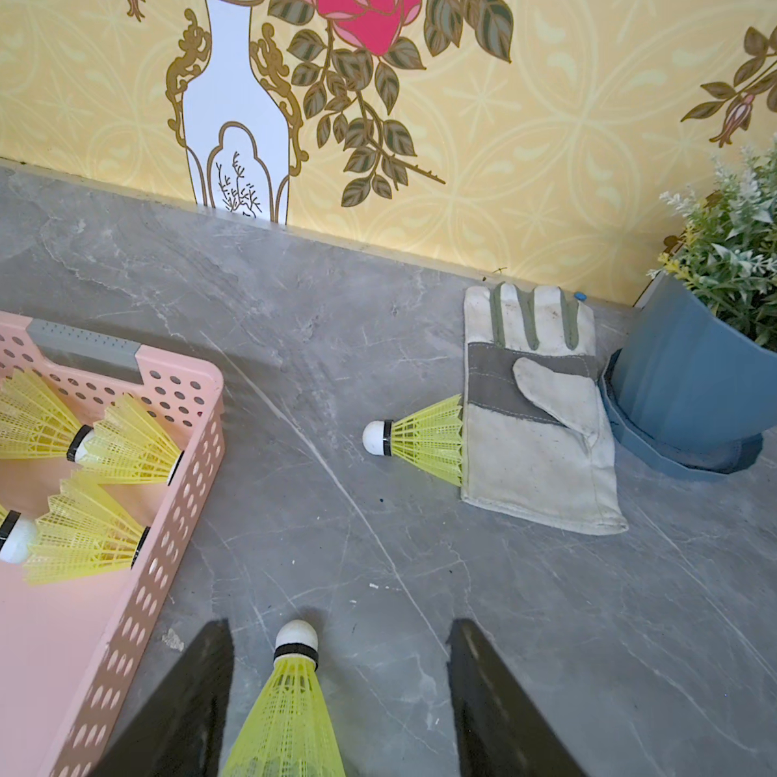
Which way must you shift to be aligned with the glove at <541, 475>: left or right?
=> right
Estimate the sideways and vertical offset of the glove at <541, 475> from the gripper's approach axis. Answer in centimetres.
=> right by 17.0 centimetres, down by 13.1 centimetres
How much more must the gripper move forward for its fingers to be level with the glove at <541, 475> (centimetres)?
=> ~23.6 centimetres
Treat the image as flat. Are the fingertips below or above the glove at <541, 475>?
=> below
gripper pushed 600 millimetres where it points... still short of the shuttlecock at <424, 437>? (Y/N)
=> N
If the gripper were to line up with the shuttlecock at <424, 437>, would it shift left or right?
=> right
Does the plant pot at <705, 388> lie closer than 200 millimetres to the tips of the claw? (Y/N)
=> N
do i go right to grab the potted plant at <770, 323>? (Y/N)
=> Y
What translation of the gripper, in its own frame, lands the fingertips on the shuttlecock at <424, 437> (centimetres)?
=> right by 6.8 centimetres, down by 8.9 centimetres, forward by 22.3 centimetres
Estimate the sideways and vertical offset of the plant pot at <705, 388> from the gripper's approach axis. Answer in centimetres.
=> right by 27.3 centimetres, down by 5.3 centimetres
